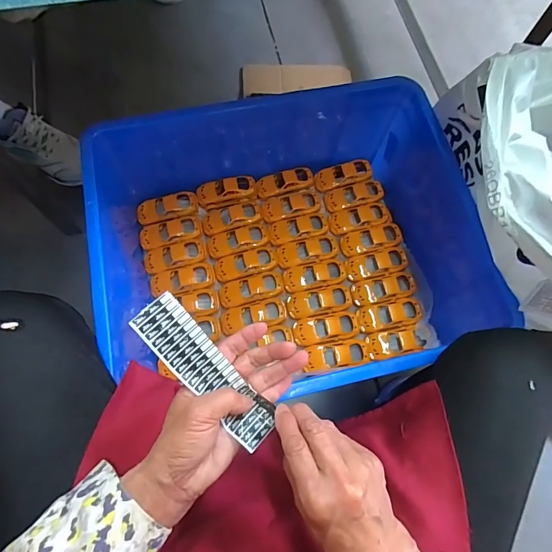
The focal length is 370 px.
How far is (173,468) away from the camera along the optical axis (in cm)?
27.4

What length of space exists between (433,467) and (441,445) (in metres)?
0.023

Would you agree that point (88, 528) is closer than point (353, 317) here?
Yes

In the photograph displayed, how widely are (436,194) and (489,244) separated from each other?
0.220 metres

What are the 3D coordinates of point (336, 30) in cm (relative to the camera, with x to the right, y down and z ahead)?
(20.0, -80.7, 121.3)

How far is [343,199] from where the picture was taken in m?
0.831

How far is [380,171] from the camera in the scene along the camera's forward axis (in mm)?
856

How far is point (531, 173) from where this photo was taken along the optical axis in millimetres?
434

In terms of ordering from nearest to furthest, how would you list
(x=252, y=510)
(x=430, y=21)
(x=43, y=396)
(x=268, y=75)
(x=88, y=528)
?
(x=88, y=528) → (x=43, y=396) → (x=252, y=510) → (x=268, y=75) → (x=430, y=21)

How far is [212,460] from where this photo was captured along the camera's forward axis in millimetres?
294

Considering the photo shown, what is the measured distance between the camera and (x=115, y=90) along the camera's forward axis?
3.445 ft

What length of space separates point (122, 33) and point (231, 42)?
1.048ft

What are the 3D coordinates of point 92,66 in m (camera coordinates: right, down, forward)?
(-0.505, -0.577, 1.019)

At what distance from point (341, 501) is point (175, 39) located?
1289 mm

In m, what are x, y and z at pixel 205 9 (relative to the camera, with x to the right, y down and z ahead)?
(-0.229, -0.868, 1.203)

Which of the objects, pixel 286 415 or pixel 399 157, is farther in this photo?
pixel 399 157

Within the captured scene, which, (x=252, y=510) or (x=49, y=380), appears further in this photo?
(x=252, y=510)

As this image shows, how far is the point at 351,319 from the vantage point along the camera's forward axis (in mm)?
741

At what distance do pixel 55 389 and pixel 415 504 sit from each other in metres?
0.359

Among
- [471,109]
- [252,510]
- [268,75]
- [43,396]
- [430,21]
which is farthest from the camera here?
[430,21]

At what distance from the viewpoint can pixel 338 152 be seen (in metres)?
0.869

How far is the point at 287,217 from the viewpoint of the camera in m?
0.814

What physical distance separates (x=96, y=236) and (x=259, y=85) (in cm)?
78.1
